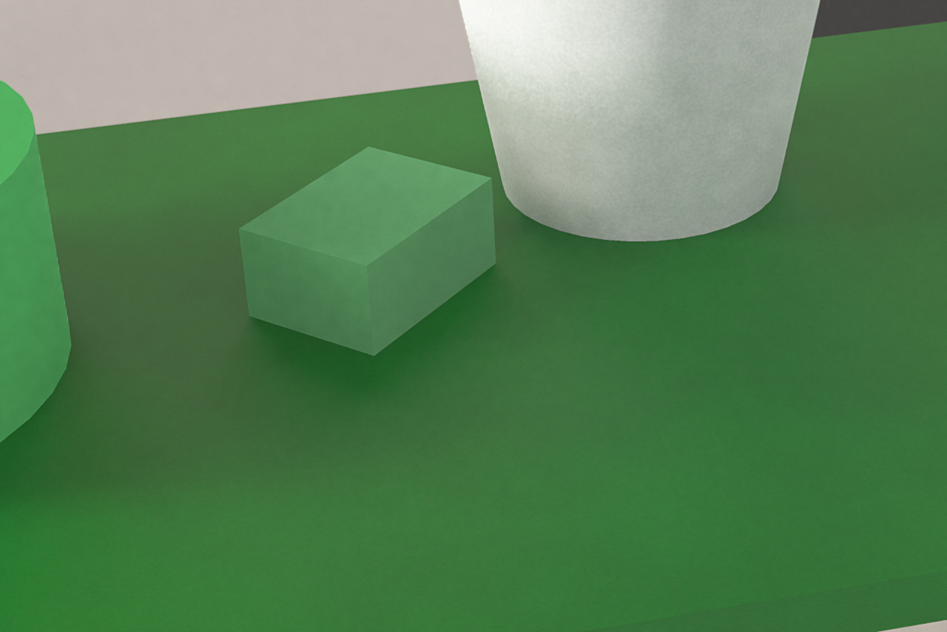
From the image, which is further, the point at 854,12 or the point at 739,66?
the point at 854,12

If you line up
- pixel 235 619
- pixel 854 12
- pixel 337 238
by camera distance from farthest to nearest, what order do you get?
1. pixel 854 12
2. pixel 337 238
3. pixel 235 619

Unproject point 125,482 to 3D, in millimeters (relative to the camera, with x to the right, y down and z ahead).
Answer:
(-64, 30, 362)

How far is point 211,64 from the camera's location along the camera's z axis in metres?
3.056

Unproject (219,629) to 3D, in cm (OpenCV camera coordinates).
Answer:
(-4.2, 5.1, 32.4)

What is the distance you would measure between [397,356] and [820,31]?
0.526 m

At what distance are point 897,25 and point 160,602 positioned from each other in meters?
0.572

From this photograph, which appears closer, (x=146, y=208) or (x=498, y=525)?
(x=498, y=525)

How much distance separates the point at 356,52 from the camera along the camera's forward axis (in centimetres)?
306.7

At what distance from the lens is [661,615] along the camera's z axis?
322 millimetres

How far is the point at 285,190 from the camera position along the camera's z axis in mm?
464

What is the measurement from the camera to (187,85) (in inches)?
117.62

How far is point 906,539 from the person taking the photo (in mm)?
337

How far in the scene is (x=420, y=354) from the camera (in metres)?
0.397

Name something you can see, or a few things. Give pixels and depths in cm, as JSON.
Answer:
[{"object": "block", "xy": [368, 249], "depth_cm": 39.3}]

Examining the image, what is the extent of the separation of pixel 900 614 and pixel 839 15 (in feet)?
1.868

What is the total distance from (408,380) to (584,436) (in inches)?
1.59

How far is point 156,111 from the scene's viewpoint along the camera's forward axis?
2909mm
